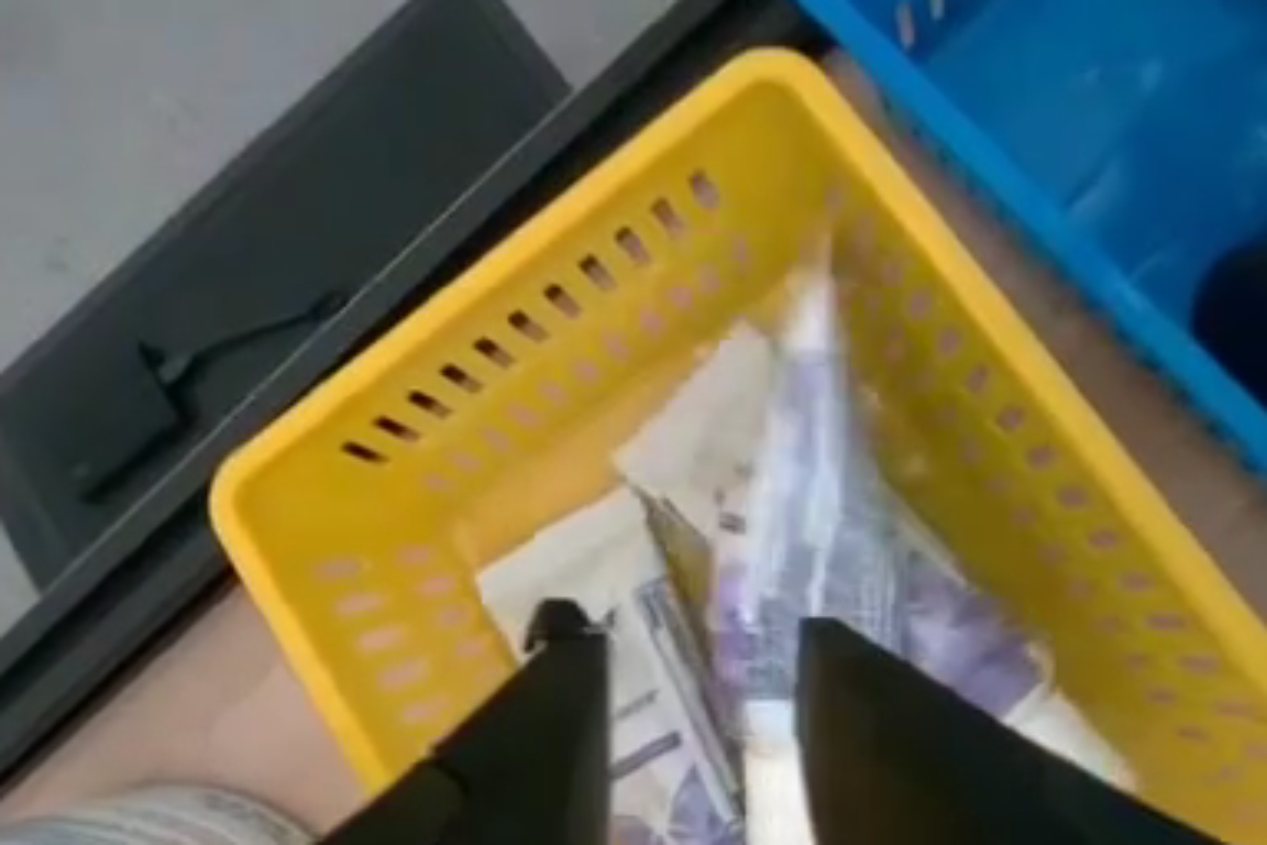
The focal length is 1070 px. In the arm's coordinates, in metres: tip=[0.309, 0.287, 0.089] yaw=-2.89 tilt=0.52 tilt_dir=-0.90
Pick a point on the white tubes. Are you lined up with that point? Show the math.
White tubes: pixel (760, 731)
Going straight down, the gripper lands at: (752, 634)
Offset right in the picture ≈ 0.000 m
Offset up in the picture ≈ -0.016 m
Picture right, in the arm's axes = (cos(yaw), sin(yaw)) = (cos(-2.89), sin(-2.89)) = (-0.969, -0.249)
Picture up, in the arm's axes = (-sin(yaw), cos(yaw)) = (0.249, -0.969)
Move = offset right · picture right + offset up · picture up = 0.000 · (-0.969, -0.249) + (-0.016) · (0.249, -0.969) = (-0.004, 0.016) m
New position = tip + move = (0.309, 0.287) + (-0.004, 0.016) = (0.305, 0.303) m
Distance to move = √((-0.004)² + 0.016²) = 0.016 m
Lined up (within 0.02 m)? 0.016 < 0.02, so yes
